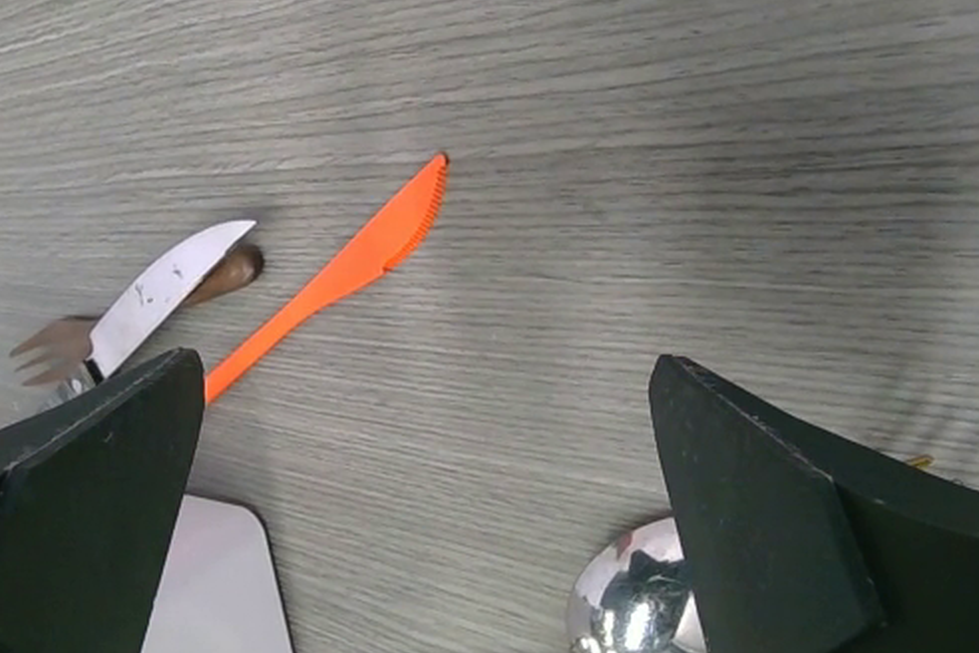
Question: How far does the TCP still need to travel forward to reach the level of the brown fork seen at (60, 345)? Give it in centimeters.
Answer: Still 9.9 centimeters.

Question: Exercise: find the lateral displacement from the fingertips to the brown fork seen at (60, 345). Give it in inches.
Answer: From here, 6.0 inches left.

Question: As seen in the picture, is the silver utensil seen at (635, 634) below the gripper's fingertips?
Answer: Yes.

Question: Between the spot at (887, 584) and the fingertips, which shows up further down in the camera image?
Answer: The spot at (887, 584) is further down in the camera image.

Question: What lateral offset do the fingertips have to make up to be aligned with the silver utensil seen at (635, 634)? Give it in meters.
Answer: It's 0.054 meters right.

